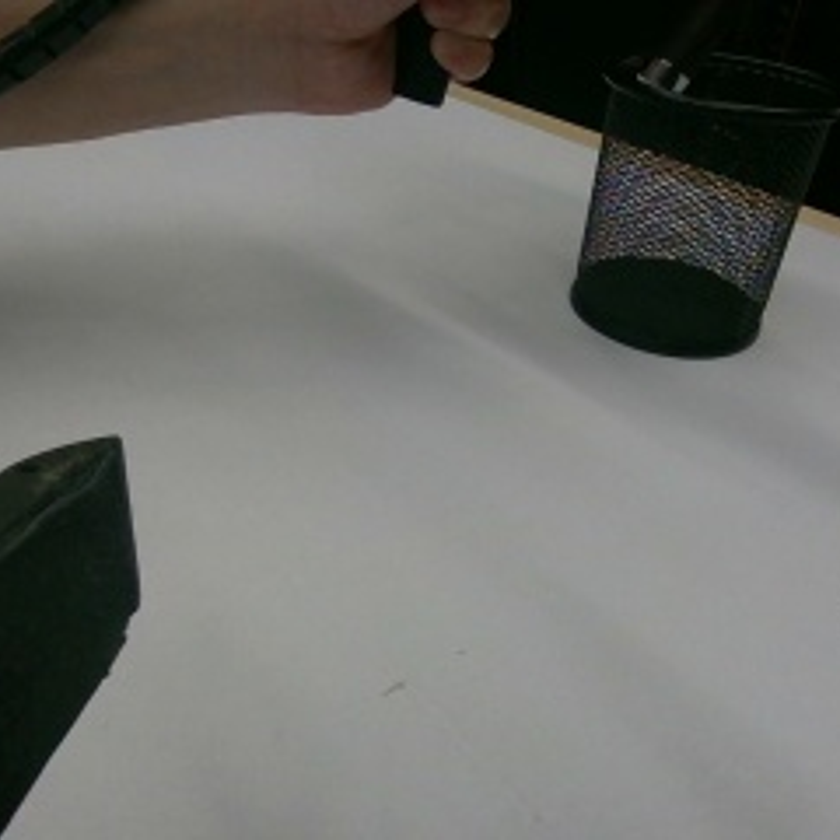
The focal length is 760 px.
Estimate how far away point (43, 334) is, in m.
0.290
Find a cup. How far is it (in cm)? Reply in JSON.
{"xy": [712, 148], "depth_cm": 26.0}
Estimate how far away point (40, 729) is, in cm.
7.0
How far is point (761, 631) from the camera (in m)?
0.199
